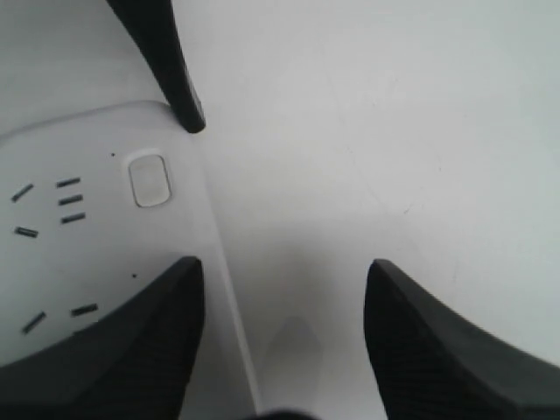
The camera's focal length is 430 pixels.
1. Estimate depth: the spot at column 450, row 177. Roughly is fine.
approximately 16 centimetres
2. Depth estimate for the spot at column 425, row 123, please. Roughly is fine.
approximately 17 centimetres
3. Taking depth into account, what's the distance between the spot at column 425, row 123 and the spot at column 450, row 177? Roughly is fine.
approximately 2 centimetres
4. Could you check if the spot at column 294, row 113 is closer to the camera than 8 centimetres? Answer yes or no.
no
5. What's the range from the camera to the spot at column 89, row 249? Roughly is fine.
approximately 13 centimetres
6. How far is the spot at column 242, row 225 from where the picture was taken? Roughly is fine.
approximately 16 centimetres
